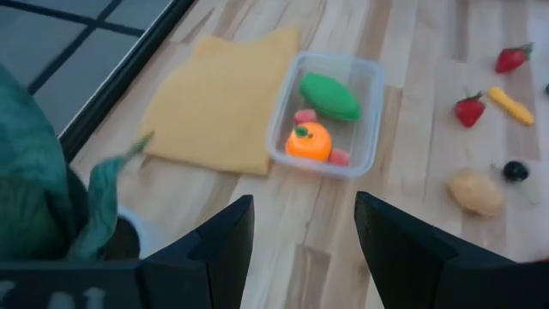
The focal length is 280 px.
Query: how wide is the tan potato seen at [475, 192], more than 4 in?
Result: No
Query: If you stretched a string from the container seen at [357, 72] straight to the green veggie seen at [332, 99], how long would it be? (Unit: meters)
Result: About 0.065 m apart.
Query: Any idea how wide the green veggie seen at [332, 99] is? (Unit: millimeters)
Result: Maybe 45 mm.
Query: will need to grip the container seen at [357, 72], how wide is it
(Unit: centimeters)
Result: Maybe 12.2 cm.
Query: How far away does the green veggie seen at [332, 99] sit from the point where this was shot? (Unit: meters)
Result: 0.354 m from the camera.
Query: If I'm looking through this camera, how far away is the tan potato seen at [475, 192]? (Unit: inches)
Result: About 11.7 in from the camera.
